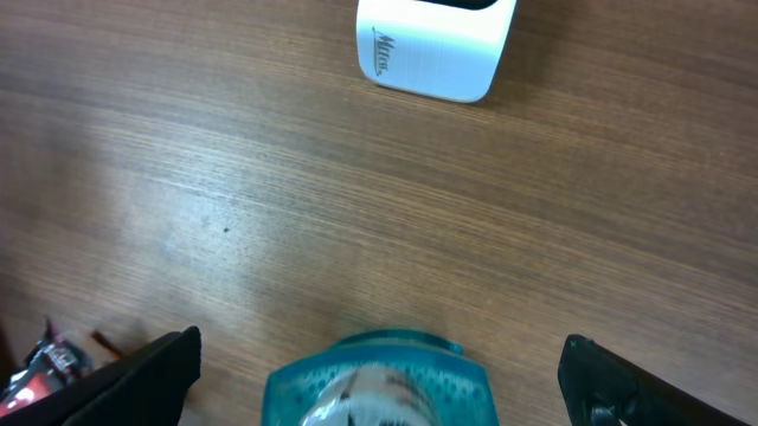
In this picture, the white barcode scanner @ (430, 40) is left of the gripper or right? Measured against the claw, the white barcode scanner @ (430, 40) lies right.
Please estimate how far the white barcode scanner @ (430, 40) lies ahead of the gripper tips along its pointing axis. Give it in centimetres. The forward distance from the fingertips along the approach axis to the white barcode scanner @ (430, 40) is 17.1 cm.
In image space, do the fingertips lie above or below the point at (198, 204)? In the camera image, the fingertips are below the point at (198, 204).
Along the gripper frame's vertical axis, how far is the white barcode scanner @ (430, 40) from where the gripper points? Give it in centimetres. In the end effector frame, the vertical misalignment between the approach axis and the white barcode scanner @ (430, 40) is 7.0 cm up.
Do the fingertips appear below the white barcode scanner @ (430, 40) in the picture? Yes.
